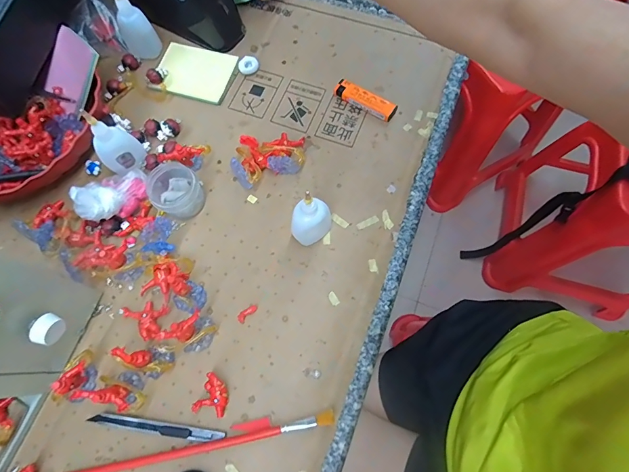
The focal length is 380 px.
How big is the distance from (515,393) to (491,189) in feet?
3.428

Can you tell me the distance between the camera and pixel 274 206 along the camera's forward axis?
0.439 metres

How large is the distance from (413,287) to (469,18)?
0.936 m

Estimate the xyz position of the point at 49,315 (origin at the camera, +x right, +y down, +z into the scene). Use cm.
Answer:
(-23.2, 7.0, 33.2)

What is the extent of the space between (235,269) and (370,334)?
0.162 meters

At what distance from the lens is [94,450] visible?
368mm

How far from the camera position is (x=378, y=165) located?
0.449 metres

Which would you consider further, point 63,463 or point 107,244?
point 107,244

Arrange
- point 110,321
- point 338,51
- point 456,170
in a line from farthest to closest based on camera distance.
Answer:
point 456,170, point 338,51, point 110,321

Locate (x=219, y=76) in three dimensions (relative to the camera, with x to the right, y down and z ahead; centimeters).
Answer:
(-12.7, -21.4, 50.0)

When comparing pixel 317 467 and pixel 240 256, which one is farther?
pixel 240 256

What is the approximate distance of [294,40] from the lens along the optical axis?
1.707 feet

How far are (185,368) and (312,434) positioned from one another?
14.2 centimetres

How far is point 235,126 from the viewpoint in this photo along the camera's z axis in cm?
47.8

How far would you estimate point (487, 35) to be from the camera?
11.01 inches

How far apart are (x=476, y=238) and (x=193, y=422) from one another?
1.074 m

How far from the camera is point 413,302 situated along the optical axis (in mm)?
1132

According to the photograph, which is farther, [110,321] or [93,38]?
[93,38]

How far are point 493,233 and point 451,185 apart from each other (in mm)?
253

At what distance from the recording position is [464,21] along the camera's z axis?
0.286 m

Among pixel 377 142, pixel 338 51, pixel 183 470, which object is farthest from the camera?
pixel 338 51

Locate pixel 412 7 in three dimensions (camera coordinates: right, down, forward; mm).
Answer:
(82, -190, 311)

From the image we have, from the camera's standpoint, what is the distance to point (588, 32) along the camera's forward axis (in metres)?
0.219
